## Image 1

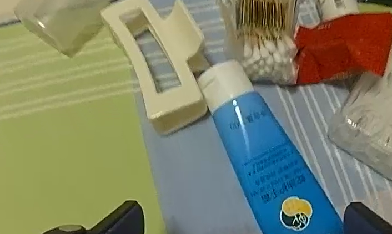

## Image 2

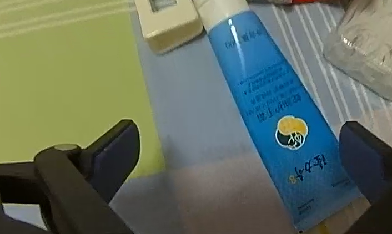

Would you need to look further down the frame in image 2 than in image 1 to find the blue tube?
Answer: No.
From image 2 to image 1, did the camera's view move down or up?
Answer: Up.
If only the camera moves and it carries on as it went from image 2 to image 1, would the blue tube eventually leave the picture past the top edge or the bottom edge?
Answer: The bottom edge.
